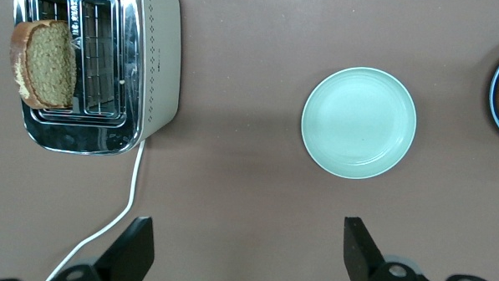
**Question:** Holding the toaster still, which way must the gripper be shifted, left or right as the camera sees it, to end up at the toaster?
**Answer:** Left.

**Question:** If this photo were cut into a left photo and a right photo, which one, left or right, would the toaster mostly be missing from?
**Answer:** Right.

